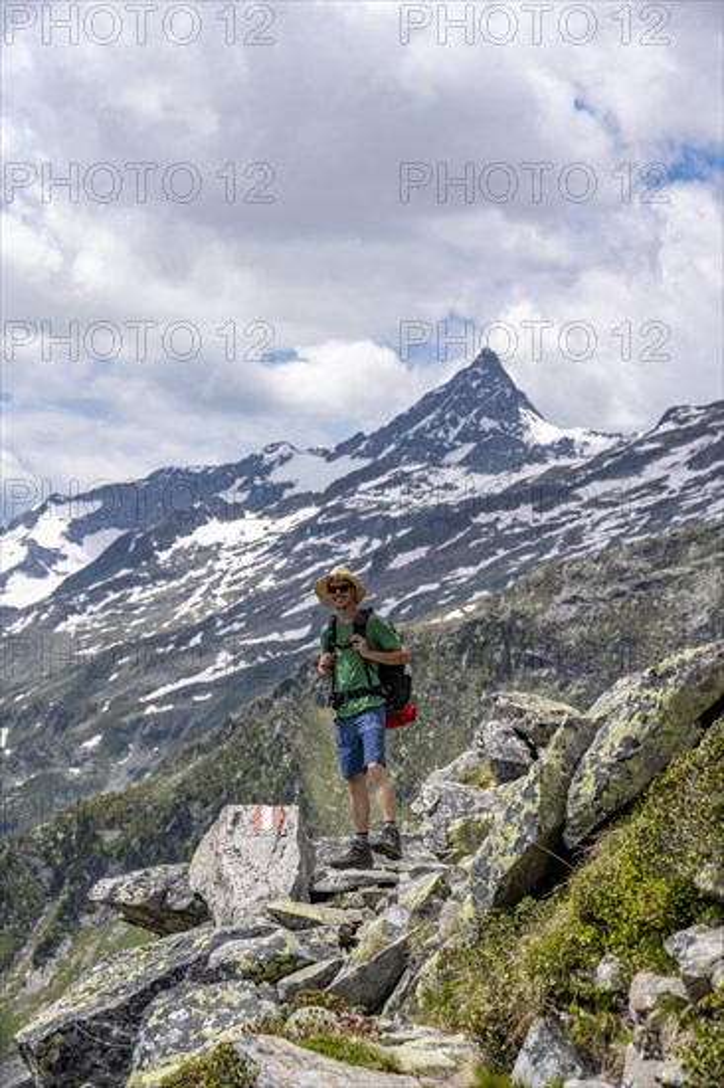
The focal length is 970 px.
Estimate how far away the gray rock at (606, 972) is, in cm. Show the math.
Edge pixels: (608, 955), (608, 993)
Actual size: about 36.9 cm
Size in the image = 993 - 955 = 38 px
Distance from the camera = focal length * actual size / size in the image = 970 * 36.9 / 38 = 941.9 cm
